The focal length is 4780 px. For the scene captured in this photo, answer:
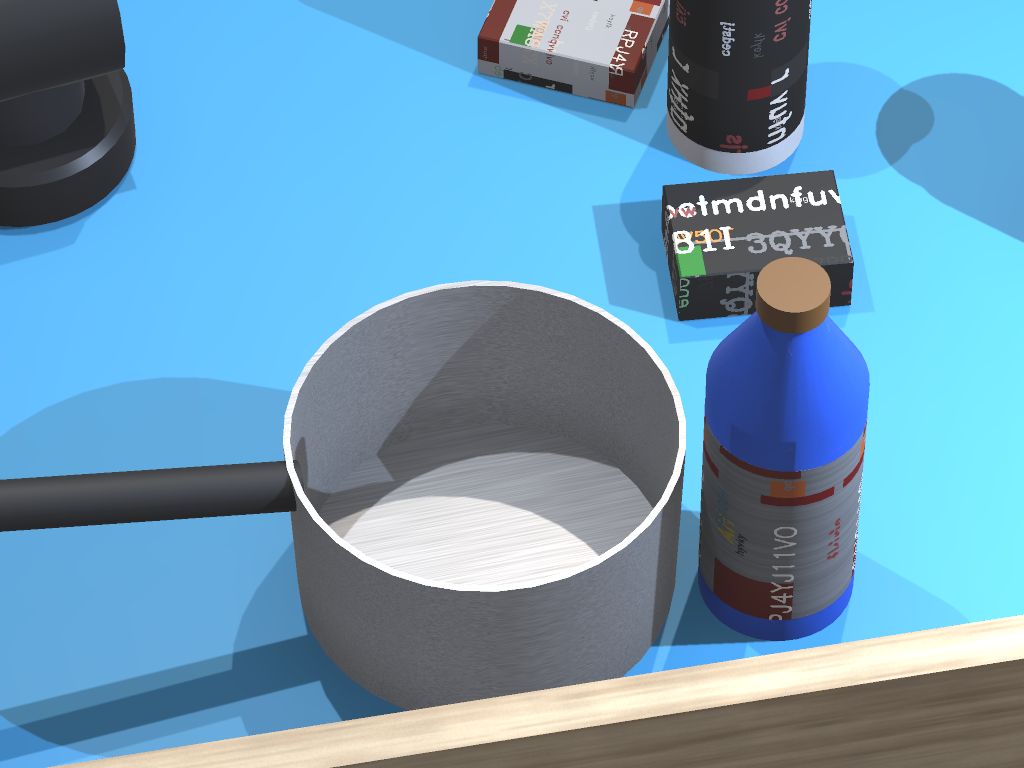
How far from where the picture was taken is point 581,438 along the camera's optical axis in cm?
212.0

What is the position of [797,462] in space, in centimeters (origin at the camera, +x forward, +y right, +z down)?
(196.5, 11.7, 3.2)

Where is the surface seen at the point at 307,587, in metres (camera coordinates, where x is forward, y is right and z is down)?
(2.037, -0.087, 0.087)

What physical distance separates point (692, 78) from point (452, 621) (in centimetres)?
34.3

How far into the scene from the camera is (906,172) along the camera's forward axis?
2.234 metres

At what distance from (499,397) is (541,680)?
0.525 feet

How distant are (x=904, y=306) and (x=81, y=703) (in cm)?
42.6

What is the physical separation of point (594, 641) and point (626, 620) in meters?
0.018

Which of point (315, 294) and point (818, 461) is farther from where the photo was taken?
point (315, 294)

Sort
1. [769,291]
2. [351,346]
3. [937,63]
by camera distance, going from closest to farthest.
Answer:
[769,291] < [351,346] < [937,63]

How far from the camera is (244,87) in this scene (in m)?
2.271

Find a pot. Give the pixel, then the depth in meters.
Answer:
[452, 491], 2.107 meters

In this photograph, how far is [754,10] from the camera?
2.150 metres

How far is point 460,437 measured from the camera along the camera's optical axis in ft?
6.976

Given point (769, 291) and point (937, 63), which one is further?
point (937, 63)

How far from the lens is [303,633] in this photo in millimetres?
2061

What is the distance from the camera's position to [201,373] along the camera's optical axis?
2.156 metres

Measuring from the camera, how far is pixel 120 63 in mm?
2172
